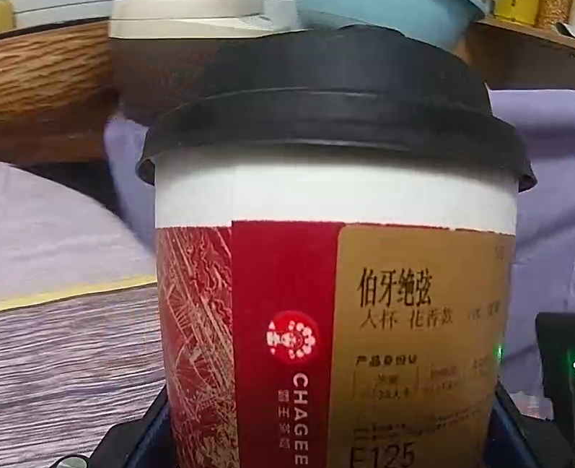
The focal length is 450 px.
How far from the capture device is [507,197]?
2.97 inches

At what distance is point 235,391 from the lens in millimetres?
70

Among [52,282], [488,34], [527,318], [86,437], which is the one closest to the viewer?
[86,437]

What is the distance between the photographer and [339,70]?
68mm

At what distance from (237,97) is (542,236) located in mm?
485

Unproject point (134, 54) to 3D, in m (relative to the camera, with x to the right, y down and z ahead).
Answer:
(-0.197, -0.227, 0.506)

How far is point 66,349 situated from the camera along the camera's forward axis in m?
0.23

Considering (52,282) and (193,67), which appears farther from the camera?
(193,67)

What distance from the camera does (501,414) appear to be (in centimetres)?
8.4

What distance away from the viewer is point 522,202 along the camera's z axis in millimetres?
453

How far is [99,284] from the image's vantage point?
11.31 inches

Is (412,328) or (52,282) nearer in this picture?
(412,328)

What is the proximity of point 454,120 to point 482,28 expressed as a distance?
43.08 inches

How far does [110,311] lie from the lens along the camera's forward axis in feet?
0.87

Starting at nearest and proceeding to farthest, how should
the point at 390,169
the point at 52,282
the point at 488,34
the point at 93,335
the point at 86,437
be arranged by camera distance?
the point at 390,169 → the point at 86,437 → the point at 93,335 → the point at 52,282 → the point at 488,34

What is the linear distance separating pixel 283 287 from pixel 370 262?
0.044 feet

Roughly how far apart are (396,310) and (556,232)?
0.47m

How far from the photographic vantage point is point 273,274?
6.7 centimetres

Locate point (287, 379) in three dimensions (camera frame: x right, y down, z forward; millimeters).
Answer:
(0, 23, 67)

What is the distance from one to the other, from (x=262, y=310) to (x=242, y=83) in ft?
0.13

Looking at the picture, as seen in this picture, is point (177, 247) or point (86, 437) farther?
point (86, 437)

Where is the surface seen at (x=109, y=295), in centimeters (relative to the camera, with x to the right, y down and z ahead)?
(-12.0, 4.0, 27.9)
